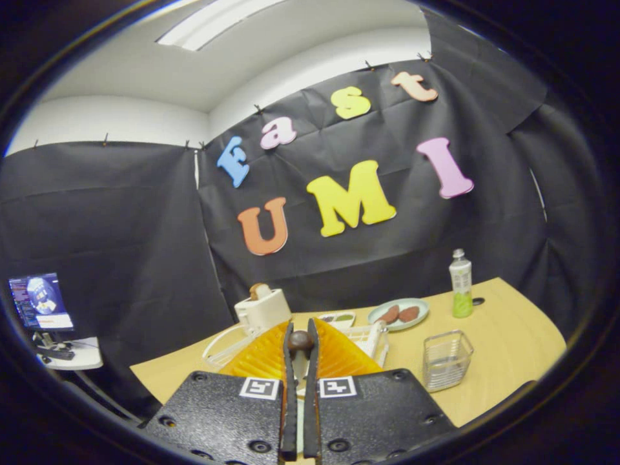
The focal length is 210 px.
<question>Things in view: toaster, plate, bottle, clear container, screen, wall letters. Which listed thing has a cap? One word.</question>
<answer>Bottle</answer>
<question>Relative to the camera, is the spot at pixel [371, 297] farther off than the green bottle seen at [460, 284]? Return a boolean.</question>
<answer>true</answer>
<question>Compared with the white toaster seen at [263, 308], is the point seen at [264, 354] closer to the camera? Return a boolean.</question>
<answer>true</answer>
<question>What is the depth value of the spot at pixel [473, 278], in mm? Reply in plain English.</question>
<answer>Somewhere near 627 mm.</answer>
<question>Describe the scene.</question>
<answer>A black gripper with orange ribbed parts faces a light wooden table holding a white toaster, a plate with reddish-brown items, a clear container and a bottle. Behind the table, colourful letters hang on black sheeting. A lit screen stands on a small white table to the left.</answer>
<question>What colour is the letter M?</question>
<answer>Yellow</answer>
